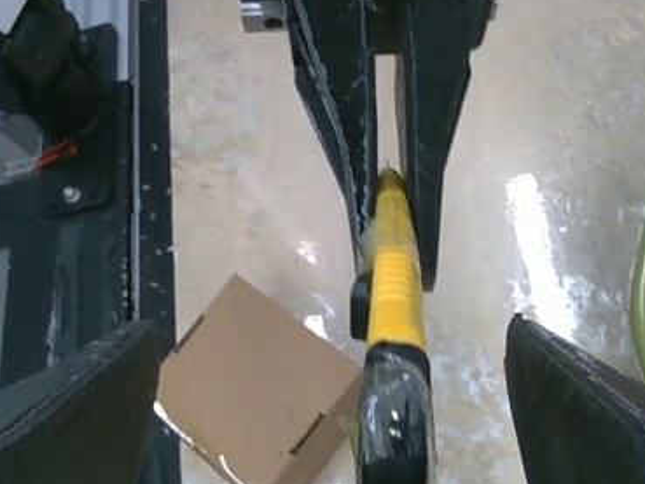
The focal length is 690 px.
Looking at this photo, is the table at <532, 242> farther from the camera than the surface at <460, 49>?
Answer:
yes
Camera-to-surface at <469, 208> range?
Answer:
~499mm
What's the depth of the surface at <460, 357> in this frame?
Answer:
~459mm
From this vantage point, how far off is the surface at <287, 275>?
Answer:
~519mm
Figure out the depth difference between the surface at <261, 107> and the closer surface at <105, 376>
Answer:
~477mm
